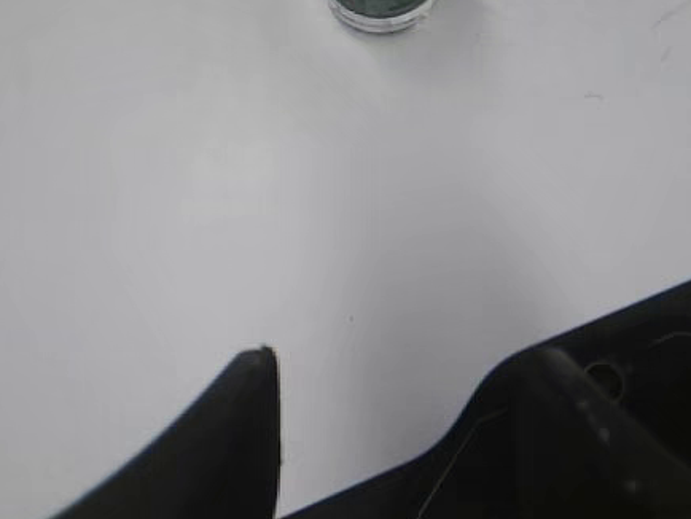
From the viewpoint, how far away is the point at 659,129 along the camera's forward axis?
0.367 meters

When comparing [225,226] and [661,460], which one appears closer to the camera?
[661,460]

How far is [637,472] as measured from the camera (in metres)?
0.084

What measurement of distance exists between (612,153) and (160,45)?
0.224m

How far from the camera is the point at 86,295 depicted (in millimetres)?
368

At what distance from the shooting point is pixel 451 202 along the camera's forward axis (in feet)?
1.205

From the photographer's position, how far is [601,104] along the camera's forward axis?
0.369 metres

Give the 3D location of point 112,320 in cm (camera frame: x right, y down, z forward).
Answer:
(-10.6, 2.7, 36.6)

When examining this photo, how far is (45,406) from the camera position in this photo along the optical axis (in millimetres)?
364

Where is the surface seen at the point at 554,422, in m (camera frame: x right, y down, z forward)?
(0.026, 0.020, 0.098)

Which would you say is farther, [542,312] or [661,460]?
[542,312]

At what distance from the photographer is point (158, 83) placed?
1.233 feet

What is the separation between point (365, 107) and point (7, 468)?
22.7 cm

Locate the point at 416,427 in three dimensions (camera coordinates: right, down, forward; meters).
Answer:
(0.032, 0.075, 0.359)

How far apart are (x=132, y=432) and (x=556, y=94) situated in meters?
0.250

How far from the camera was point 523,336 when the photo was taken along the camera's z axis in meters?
0.361

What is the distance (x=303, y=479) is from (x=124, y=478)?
28.3 cm

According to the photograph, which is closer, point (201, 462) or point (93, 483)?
point (201, 462)

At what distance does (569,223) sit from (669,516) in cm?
30.1

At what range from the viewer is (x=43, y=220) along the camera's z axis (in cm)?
37.2
